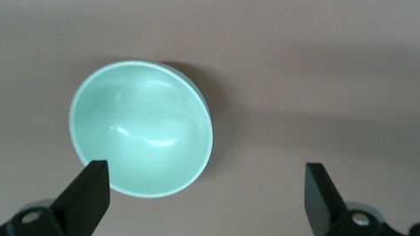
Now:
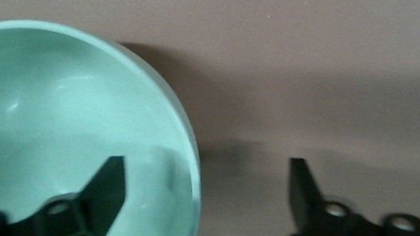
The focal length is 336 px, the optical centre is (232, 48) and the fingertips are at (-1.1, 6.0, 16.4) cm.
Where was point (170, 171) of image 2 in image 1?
[195, 126]
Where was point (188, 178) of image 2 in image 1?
[205, 130]
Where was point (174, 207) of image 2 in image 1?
[198, 144]
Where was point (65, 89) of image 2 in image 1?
[142, 88]
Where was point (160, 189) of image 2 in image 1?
[191, 136]
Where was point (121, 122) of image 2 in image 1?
[171, 102]
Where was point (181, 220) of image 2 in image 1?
[203, 150]
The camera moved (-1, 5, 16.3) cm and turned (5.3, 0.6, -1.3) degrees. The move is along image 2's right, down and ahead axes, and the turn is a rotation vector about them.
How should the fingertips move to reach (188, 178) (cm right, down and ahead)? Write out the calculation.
Match in image 1: (205, 130)
Lens distortion: small, but the parallax is too slight for a reliable depth
Depth ≈ 16.5 cm
Right of the camera = (x - centre x) × depth / focal length = (188 - 232) × 16.5 / 336 = -2.2 cm
Down from the camera = (y - centre y) × depth / focal length = (178 - 48) × 16.5 / 336 = 6.4 cm
From the fingertips = (right, down, depth) - fingertips = (-2.2, 6.4, 16.5) - (-1.1, 6.0, 16.4) = (-1.1, 0.4, 0.1) cm
Between the fingers? yes
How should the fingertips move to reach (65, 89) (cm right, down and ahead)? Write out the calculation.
Match in image 1: (142, 88)
Lens distortion: small
With the camera's turn undone = (142, 88) rotated by (-5.3, -0.6, 1.3) degrees = (136, 118)
Shift in x = 136 - 65 = 71 px
Pixels from centre = 136 - 232 = -96 px
Depth = (focal length × move right - pixels from centre × move ahead) / shift = (336 × (-1) - (-96) × 16.3) / 71 = (-336 - (-1564.8)) / 71 = 1228.8 / 71 = 17.3 cm
Right of the camera = (x - centre x) × depth / focal length = (65 - 232) × 17.3 / 336 = -8.6 cm
Down from the camera = (y - centre y) × depth / focal length = (89 - 48) × 17.3 / 336 = 2.1 cm
From the fingertips = (right, down, depth) - fingertips = (-8.6, 2.1, 17.3) - (-1.1, 6.0, 16.4) = (-7.5, -3.9, 0.9) cm
Between the fingers? no
